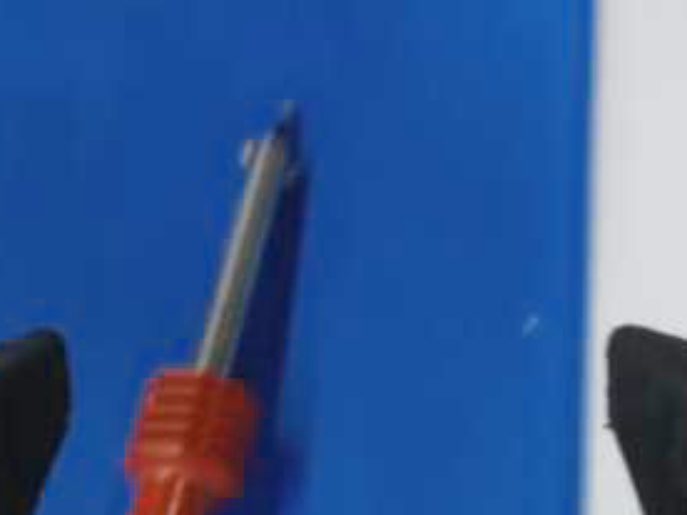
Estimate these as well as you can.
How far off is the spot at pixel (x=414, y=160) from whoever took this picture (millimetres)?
403 millimetres from the camera.
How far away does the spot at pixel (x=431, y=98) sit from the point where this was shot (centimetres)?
About 41.2 centimetres.
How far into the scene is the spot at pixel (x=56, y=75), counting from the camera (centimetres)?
About 42.1 centimetres.
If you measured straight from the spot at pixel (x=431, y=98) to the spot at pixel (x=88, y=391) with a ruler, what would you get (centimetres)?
The distance is about 11.5 centimetres.
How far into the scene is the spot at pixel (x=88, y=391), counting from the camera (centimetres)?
It's roughly 37.2 centimetres from the lens.
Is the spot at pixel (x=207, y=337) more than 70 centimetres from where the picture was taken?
No
